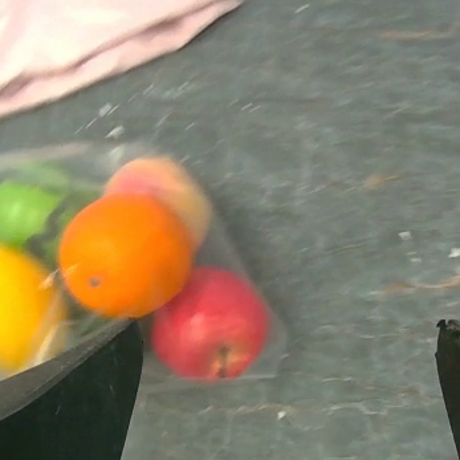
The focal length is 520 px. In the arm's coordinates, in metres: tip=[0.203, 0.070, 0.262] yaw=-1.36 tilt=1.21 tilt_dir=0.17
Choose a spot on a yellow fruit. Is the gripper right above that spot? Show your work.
Yellow fruit: pixel (4, 306)
Where the gripper would land: (253, 396)
Offset right in the picture ≈ -0.146 m
Offset up in the picture ≈ 0.041 m
Picture right, in the arm's axes = (cos(yaw), sin(yaw)) = (cos(-1.36), sin(-1.36)) = (0.209, -0.978)
Picture up, in the arm's axes = (-sin(yaw), cos(yaw)) = (0.978, 0.209)
Move = offset right × picture right + offset up × picture up = -0.146 × (0.209, -0.978) + 0.041 × (0.978, 0.209) = (0.010, 0.151) m
New position = tip + move = (0.203, 0.070) + (0.010, 0.151) = (0.213, 0.221) m
Distance to move = √(0.010² + 0.151²) = 0.151 m
Lined up (within 0.02 m)? 0.151 ≥ 0.02, so no
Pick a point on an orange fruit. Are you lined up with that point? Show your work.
Orange fruit: pixel (125, 249)
Where the gripper would land: (253, 396)
Offset right in the picture ≈ -0.076 m
Offset up in the picture ≈ 0.068 m
Picture right, in the arm's axes = (cos(yaw), sin(yaw)) = (cos(-1.36), sin(-1.36)) = (0.209, -0.978)
Picture up, in the arm's axes = (-sin(yaw), cos(yaw)) = (0.978, 0.209)
Move = offset right × picture right + offset up × picture up = -0.076 × (0.209, -0.978) + 0.068 × (0.978, 0.209) = (0.051, 0.089) m
New position = tip + move = (0.203, 0.070) + (0.051, 0.089) = (0.254, 0.159) m
Distance to move = √(0.051² + 0.089²) = 0.103 m
Lined up (within 0.02 m)? 0.103 ≥ 0.02, so no
